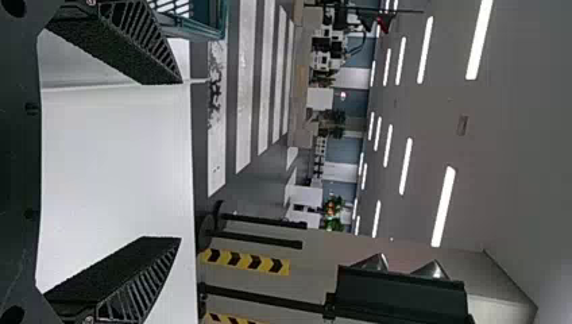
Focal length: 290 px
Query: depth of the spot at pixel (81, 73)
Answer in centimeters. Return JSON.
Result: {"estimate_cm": 36}
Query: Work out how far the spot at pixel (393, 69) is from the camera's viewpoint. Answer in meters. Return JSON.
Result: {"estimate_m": 9.08}
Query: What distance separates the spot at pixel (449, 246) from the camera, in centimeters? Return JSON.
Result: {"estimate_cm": 373}
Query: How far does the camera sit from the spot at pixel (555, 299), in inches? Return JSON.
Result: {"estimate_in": 80}
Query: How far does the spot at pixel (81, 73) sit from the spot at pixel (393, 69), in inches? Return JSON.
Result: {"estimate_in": 386}
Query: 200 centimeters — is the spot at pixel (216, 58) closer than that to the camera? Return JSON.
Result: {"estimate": false}
